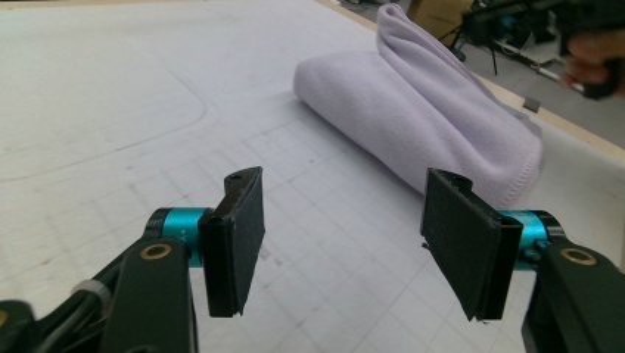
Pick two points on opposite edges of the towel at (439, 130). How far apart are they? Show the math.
Physical size ≈ 17.1 cm
Edges: (348, 52), (516, 196)
Size in pixels = √((516 - 348)² + (196 - 52)²) = 221 px
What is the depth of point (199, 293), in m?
0.142
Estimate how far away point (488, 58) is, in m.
2.684
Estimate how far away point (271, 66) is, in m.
0.325
